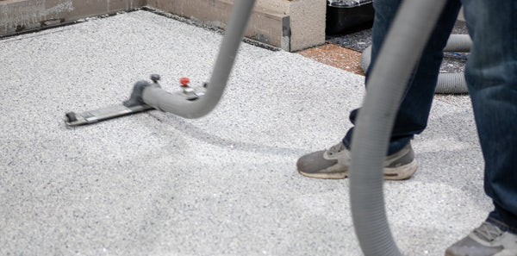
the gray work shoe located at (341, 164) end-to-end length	1 foot
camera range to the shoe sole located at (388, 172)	6 feet
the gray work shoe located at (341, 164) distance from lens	6 feet
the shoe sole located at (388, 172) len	1 foot
